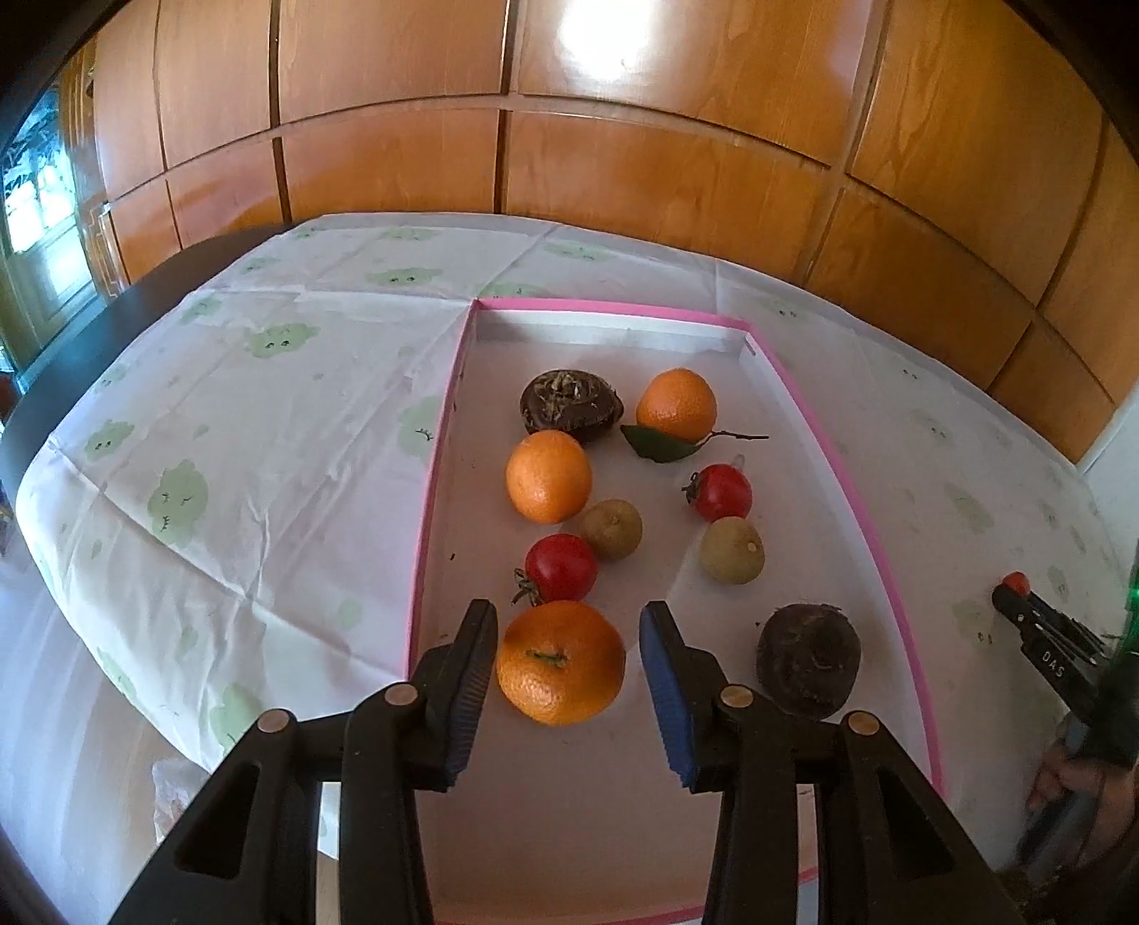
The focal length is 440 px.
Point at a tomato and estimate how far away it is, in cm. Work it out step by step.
Location: (562, 568)
Endpoints: (515, 573), (596, 563)
Apparent size = √((596 − 515)² + (573 − 563)²) = 82 px
Physical size ≈ 2.9 cm
Distance = focal length × physical size ÷ apparent size = 440 × 2.9 ÷ 82 = 15.6 cm
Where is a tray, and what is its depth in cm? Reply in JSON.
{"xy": [873, 539], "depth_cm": 16.5}
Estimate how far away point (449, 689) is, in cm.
7.7
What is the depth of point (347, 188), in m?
0.457
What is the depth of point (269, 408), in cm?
22.0
